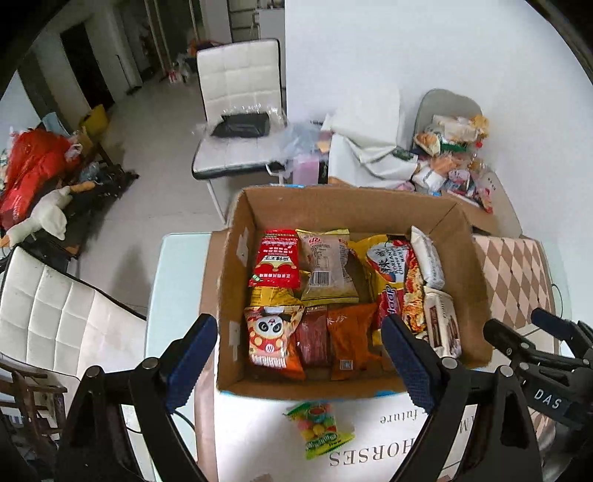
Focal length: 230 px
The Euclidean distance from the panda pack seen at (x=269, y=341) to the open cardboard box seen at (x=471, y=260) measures 29.3 cm.
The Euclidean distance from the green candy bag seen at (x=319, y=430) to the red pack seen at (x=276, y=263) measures 22.8 cm.
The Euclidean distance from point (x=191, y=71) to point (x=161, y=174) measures 201.6 cm.
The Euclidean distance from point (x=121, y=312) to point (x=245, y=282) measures 59.7 cm.
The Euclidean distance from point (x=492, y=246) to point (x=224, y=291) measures 52.8 cm.
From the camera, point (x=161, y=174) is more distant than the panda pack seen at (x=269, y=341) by 111.7 cm.
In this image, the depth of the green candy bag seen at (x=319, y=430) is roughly 22.6 cm.
